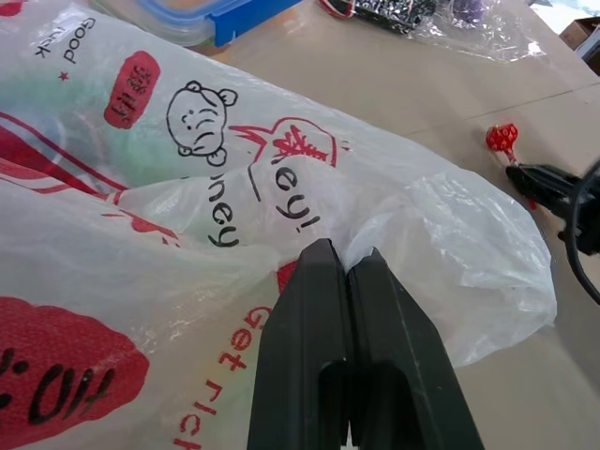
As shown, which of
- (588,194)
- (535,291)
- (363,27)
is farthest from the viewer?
(363,27)

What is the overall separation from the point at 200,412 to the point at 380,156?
0.103 metres

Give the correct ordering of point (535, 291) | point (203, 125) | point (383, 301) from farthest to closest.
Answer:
point (203, 125), point (535, 291), point (383, 301)

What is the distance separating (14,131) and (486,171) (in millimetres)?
335

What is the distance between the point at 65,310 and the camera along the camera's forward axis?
94 millimetres

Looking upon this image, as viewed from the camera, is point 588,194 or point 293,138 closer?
point 293,138

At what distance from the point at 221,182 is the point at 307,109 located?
51mm

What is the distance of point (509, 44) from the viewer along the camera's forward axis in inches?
17.15

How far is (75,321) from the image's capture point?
94mm

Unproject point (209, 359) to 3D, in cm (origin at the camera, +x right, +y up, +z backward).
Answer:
(-2.5, -3.8, -10.4)

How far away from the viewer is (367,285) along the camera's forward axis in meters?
0.076

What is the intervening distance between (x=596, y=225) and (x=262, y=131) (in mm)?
259

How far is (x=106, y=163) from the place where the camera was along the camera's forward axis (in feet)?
0.583

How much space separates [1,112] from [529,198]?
1.223 ft

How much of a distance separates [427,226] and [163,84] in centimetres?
13.4

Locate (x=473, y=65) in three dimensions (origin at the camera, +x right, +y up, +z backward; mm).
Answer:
(193, 178, -401)

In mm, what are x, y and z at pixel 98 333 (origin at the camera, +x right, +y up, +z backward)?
(-52, -28, -95)

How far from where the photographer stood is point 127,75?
17.3 cm

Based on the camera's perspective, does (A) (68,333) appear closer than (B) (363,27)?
Yes

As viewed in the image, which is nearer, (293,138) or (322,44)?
(293,138)

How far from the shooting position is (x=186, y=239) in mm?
118

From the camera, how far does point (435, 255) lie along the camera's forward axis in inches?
4.25

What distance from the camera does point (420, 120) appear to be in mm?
330
